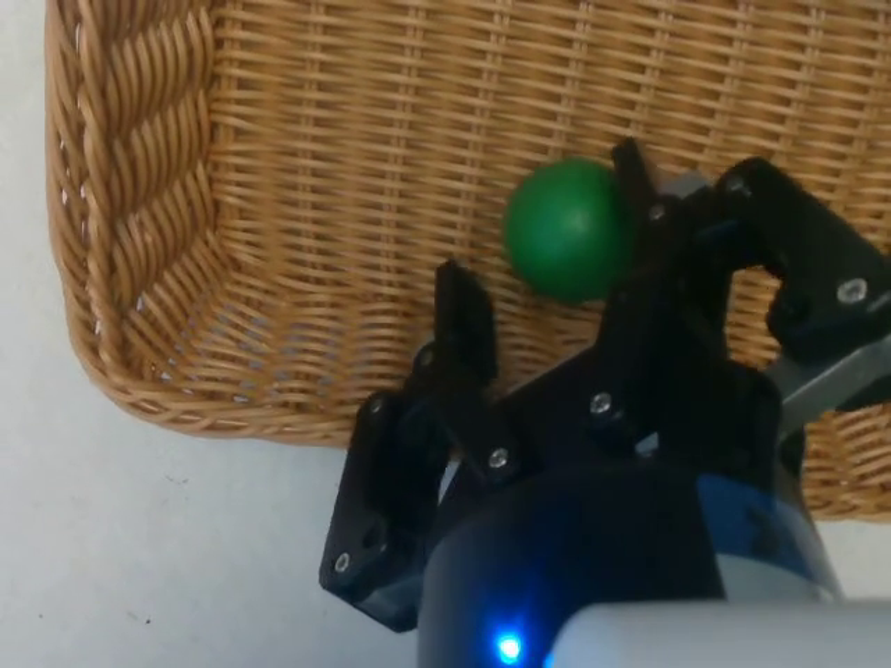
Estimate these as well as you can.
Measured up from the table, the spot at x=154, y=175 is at 4 centimeters.
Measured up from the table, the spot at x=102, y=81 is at 6 centimeters.
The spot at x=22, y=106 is 0 centimeters above the table.
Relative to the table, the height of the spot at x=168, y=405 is 6 centimeters.
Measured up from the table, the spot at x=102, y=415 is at 0 centimeters.
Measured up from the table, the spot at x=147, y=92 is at 4 centimeters.
